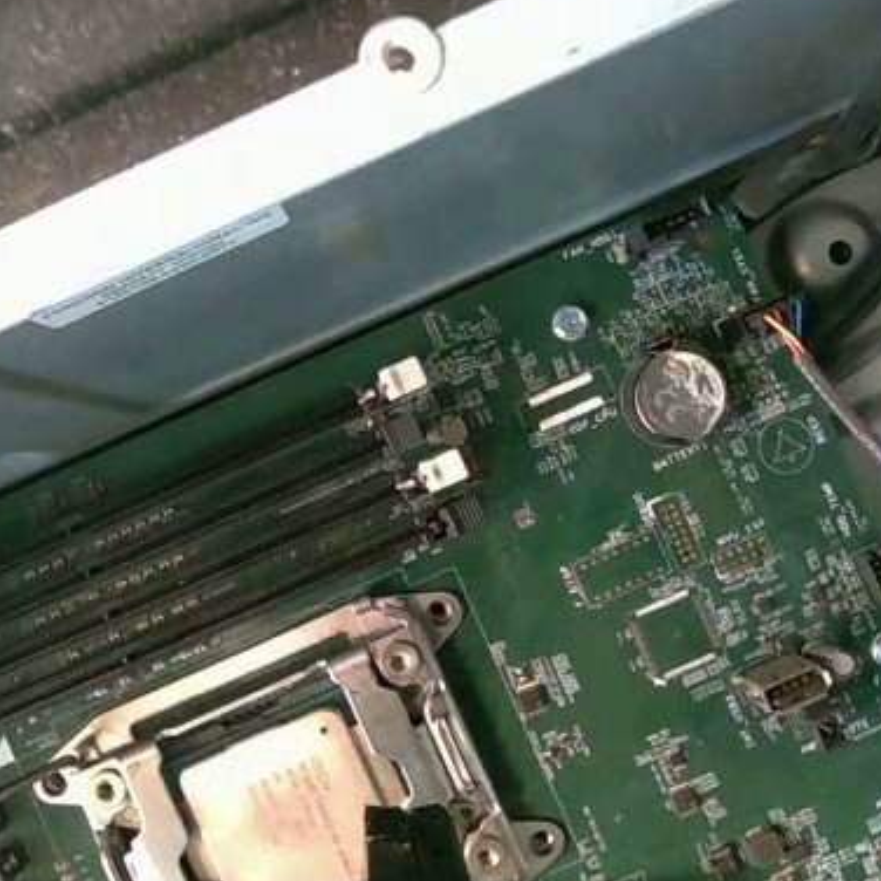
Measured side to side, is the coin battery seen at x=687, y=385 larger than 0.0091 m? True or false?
true
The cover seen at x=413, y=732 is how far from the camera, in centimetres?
19.8 cm
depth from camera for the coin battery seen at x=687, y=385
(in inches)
7.8 in
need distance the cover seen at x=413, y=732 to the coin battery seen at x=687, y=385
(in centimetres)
9.4 cm
